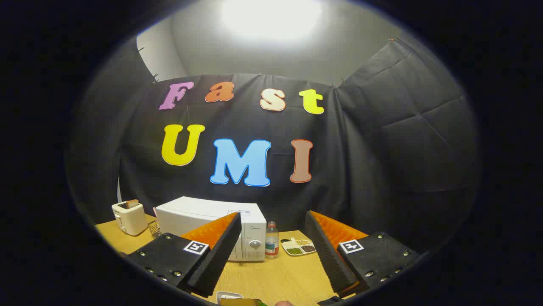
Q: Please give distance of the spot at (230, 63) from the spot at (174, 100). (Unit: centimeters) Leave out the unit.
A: 97.1
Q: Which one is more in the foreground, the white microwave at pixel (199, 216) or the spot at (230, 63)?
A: white microwave at pixel (199, 216)
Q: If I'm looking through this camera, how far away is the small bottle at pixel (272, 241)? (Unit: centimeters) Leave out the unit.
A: 43.1
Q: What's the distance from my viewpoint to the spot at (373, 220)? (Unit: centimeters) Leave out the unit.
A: 52.1
